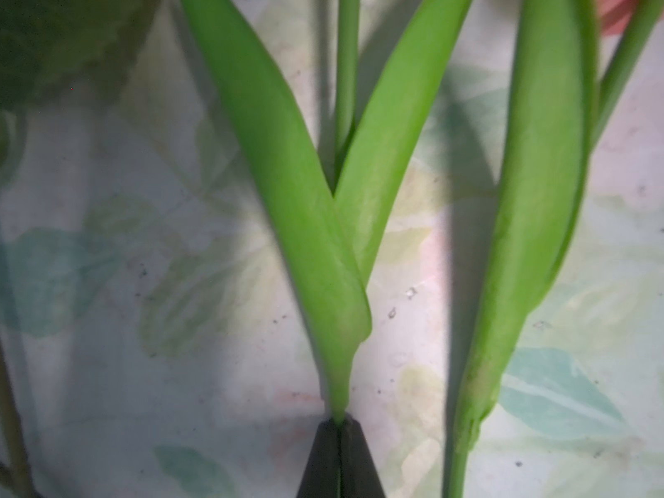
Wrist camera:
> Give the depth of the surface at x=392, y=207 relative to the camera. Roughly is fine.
8 cm
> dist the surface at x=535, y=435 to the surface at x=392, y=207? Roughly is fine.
8 cm
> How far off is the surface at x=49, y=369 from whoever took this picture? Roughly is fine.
9 cm
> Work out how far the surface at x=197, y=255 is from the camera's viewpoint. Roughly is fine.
8 cm
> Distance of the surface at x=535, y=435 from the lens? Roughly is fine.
9 cm
